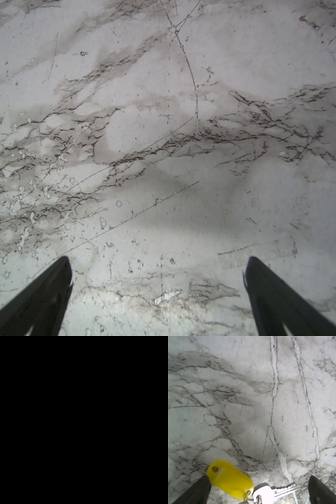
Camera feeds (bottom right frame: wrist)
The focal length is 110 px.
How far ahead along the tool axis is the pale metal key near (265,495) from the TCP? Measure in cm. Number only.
0.7

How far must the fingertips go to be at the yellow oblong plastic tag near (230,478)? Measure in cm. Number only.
2.5

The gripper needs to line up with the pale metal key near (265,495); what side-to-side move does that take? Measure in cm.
0.9 right

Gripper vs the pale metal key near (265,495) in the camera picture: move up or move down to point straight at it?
down

